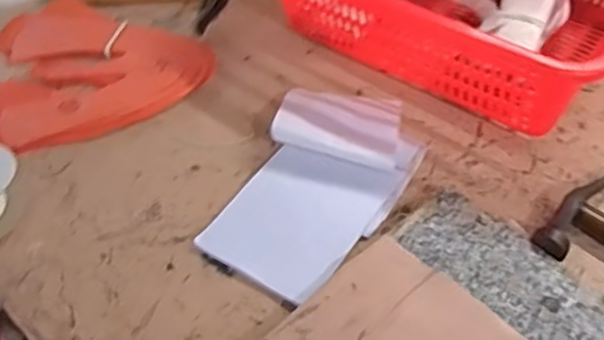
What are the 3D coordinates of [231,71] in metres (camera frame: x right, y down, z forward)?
(-0.080, -0.115, 0.755)

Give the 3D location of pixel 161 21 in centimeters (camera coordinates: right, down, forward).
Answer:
(-17.7, -18.9, 83.1)

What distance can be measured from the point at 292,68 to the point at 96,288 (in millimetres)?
337

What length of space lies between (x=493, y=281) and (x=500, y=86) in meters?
0.204

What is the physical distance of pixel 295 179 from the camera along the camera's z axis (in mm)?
628

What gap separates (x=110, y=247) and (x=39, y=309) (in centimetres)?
7.7

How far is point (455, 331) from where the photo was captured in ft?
1.701

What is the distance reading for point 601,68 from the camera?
557 mm

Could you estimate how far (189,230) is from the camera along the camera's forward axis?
0.619 m

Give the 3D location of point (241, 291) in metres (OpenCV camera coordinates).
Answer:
(-0.052, 0.106, 0.574)

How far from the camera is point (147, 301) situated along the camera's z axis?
0.568 m

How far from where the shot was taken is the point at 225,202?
2.099 ft

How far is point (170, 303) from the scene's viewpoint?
568mm

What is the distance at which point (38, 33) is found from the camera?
0.794 m

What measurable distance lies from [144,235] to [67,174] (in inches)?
4.50

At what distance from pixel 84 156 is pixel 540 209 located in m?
0.459

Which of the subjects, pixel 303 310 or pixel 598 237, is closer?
pixel 303 310

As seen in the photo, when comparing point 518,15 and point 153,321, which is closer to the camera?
point 153,321

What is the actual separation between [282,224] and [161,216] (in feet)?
0.389

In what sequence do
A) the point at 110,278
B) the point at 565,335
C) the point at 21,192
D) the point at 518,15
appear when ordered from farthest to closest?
1. the point at 518,15
2. the point at 21,192
3. the point at 110,278
4. the point at 565,335

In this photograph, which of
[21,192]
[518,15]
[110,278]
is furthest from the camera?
[518,15]

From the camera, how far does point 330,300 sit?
54.3 cm
